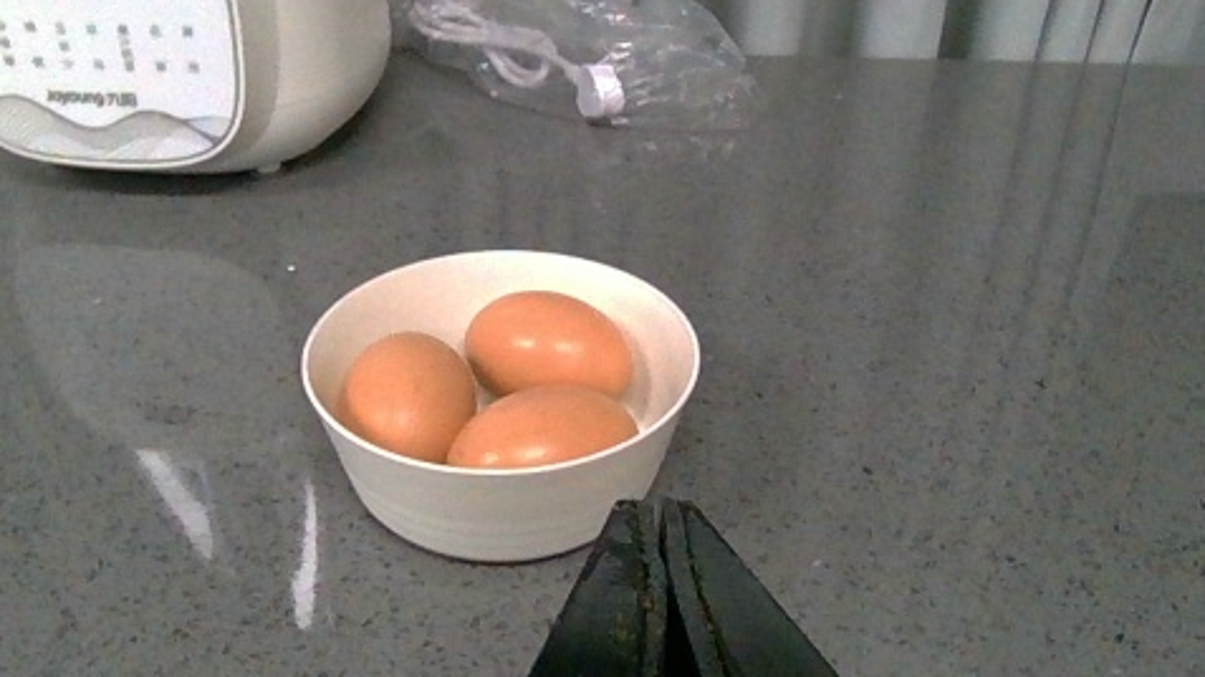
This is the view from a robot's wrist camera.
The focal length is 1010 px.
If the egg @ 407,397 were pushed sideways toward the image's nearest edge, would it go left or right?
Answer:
left
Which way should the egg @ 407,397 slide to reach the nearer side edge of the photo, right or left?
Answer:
left
